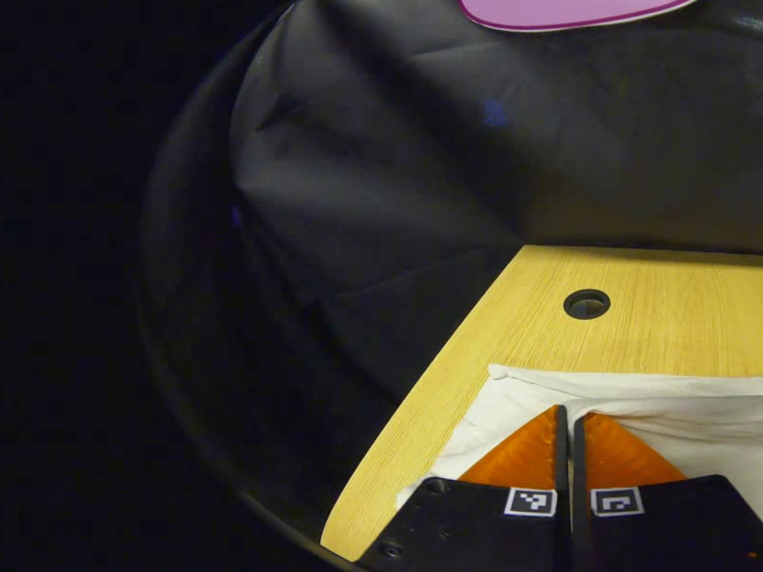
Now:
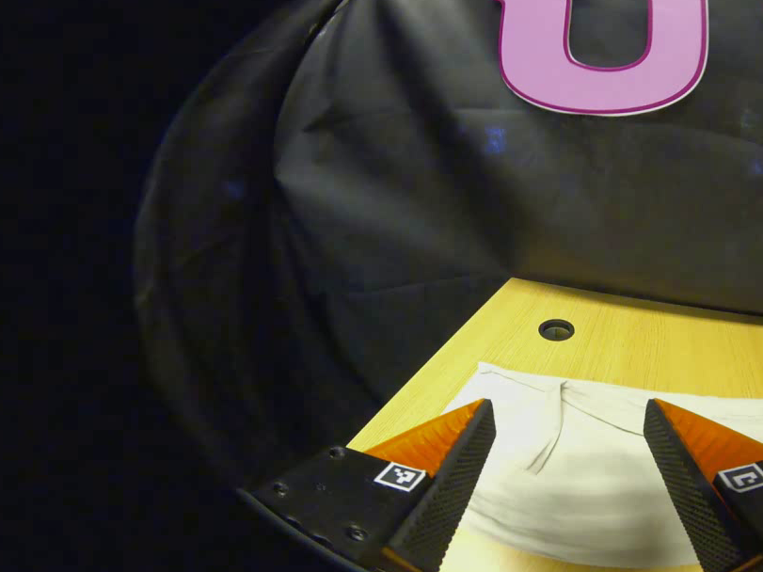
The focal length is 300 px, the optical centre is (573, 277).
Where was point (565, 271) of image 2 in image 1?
[583, 222]
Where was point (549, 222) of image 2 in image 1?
[555, 168]
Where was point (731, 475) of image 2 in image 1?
on the gripper
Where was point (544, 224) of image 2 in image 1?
[549, 171]
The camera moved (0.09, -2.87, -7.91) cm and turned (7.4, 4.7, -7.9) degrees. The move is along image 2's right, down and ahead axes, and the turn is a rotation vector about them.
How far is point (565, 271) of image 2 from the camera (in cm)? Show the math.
Match in image 1: (583, 222)
Lens distortion: too large to triangulate
Depth ≈ 63.9 cm
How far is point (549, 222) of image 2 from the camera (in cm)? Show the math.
Match in image 1: (555, 168)
Lens distortion: too large to triangulate
Depth ≈ 57.7 cm
